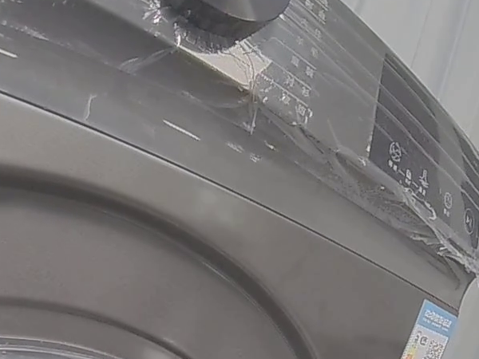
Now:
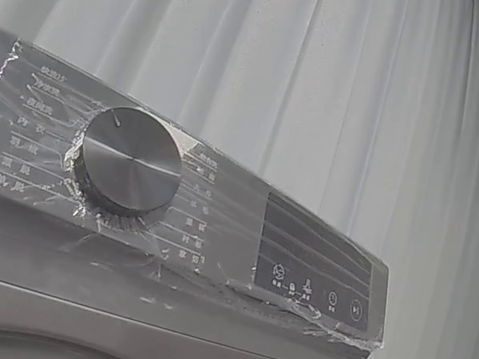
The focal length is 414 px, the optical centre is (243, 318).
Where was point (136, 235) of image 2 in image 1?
[228, 61]
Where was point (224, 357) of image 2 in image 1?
[324, 252]
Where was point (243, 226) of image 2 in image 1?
[358, 85]
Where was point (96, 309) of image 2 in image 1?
[166, 159]
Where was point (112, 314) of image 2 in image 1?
[188, 171]
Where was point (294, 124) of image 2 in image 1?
hidden
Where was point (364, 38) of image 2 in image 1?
out of view
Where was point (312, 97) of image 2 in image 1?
[386, 16]
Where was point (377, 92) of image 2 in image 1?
[453, 19]
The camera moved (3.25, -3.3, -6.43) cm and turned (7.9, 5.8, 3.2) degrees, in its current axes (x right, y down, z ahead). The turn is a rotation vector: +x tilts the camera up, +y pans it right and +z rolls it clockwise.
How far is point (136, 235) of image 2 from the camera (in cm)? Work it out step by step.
Same point in image 1: (228, 61)
Lens distortion: too large to triangulate
Depth by eye ≈ 22.1 cm
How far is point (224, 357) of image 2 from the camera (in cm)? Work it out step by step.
Same point in image 1: (324, 252)
Lens distortion: small
With the camera's turn undone = (324, 252) rotated by (-7.9, -5.8, -3.2) degrees = (278, 307)
Disparity in x = 278 - 224 = 54 px
Pixels from centre = 278 - 243 = 35 px
Depth = (focal length * move right - pixels from centre * move ahead) / disparity = (414 * 3.25 - 35 * (-6.43)) / 54 = (1345.5 - (-225.05)) / 54 = 1570.55 / 54 = 29.1 cm
